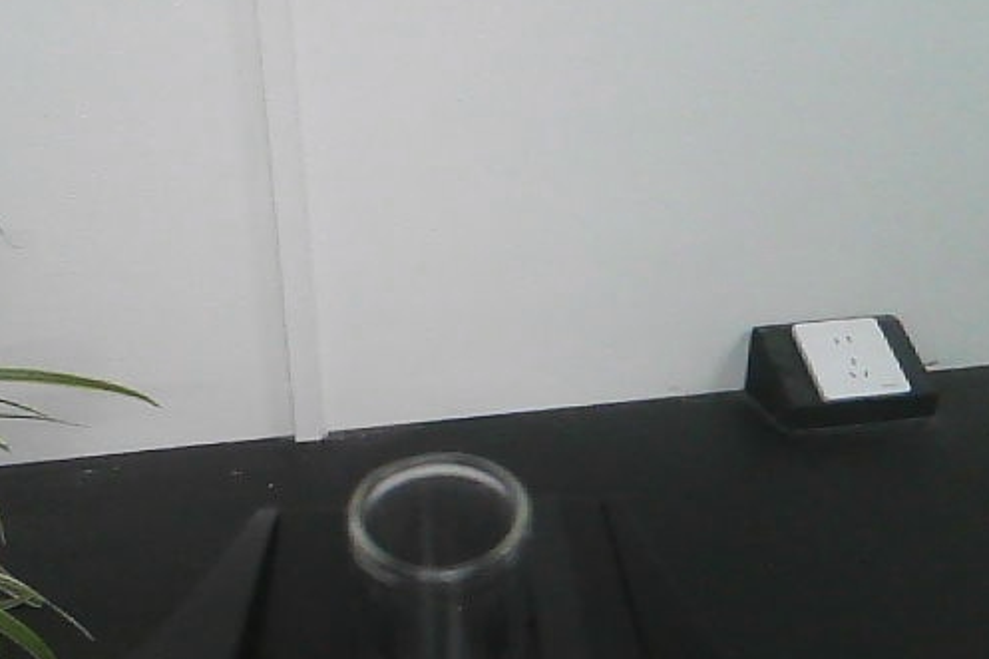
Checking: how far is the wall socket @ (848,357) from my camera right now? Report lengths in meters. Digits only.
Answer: 0.921
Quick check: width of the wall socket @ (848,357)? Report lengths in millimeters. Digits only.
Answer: 85
